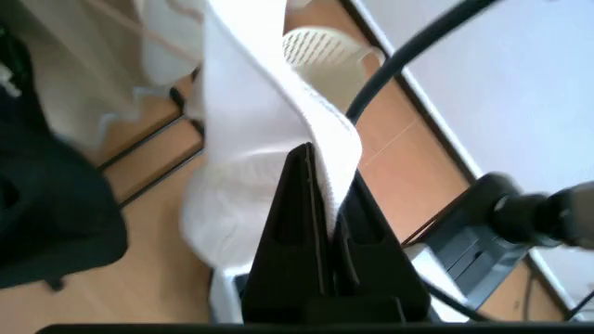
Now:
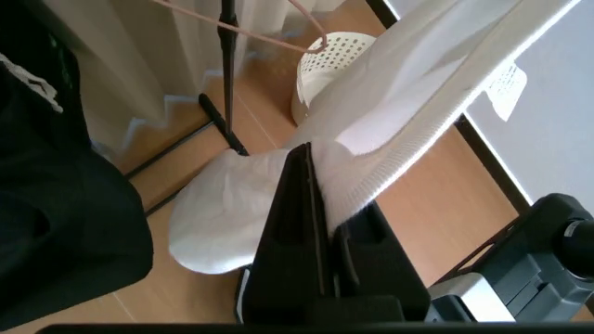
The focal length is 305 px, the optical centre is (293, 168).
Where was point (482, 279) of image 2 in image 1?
[427, 248]
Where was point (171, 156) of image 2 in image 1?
[142, 149]
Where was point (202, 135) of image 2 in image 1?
[173, 129]
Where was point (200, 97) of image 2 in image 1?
[171, 91]
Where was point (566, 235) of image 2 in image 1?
[496, 210]
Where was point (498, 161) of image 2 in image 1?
[461, 152]
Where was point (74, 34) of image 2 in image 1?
[35, 22]
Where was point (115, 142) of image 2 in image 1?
[83, 135]
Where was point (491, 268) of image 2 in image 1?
[434, 239]
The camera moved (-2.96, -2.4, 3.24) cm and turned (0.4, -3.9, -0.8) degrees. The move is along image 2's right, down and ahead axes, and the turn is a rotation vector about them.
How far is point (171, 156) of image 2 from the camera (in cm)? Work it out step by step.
Match in image 1: (142, 149)
Lens distortion: small
Without the rotation = (142, 149) rotated by (-0.4, 3.9, 0.8) degrees = (167, 150)
Disparity in y = 150 − 156 = -6 px, too small to triangulate
Depth by eye ≈ 123.4 cm
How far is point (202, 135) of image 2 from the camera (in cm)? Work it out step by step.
Match in image 1: (173, 129)
Lens distortion: small
Without the rotation = (173, 129) rotated by (-0.4, 3.9, 0.8) degrees = (197, 131)
Disparity in x = 197 − 202 = -5 px, too small to triangulate
Depth by eye ≈ 127.1 cm
